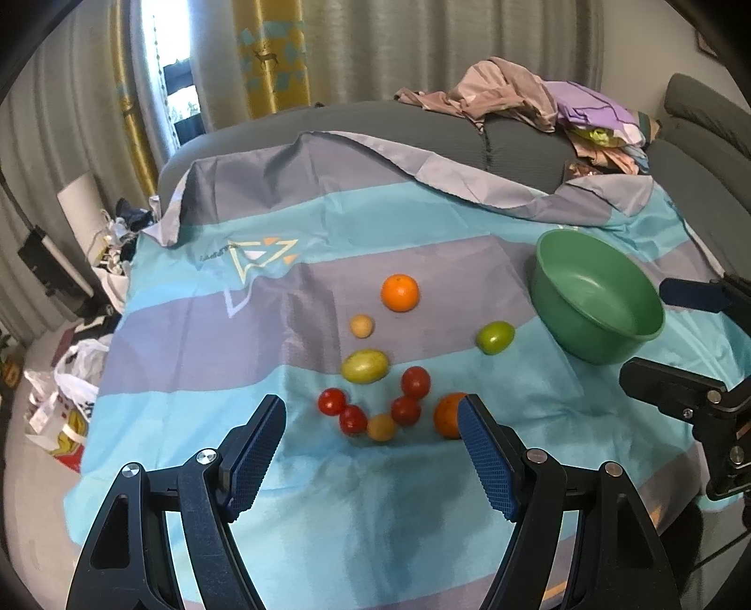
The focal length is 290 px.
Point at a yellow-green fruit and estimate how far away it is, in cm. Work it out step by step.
Position in the image: (366, 365)
Edges: (341, 366), (389, 366)
Size in the image = 389 - 341 = 48 px
True size ≈ 4.7 cm
Depth = focal length × true size / size in the image = 290 × 4.7 / 48 = 28.4 cm
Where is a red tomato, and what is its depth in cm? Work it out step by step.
Position in the image: (416, 380)
Edges: (414, 398), (417, 366)
Size in the image = √((417 - 414)² + (398 - 366)²) = 32 px
True size ≈ 3.0 cm
Depth = focal length × true size / size in the image = 290 × 3.0 / 32 = 27.2 cm
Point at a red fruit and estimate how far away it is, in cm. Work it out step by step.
Position in the image: (405, 409)
Edges: (390, 411), (421, 411)
Size in the image = 421 - 390 = 31 px
True size ≈ 2.7 cm
Depth = focal length × true size / size in the image = 290 × 2.7 / 31 = 25.3 cm
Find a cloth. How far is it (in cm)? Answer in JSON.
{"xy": [486, 89], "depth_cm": 46.5}
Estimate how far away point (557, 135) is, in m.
0.520
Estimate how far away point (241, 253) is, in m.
0.440
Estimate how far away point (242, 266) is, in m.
0.414
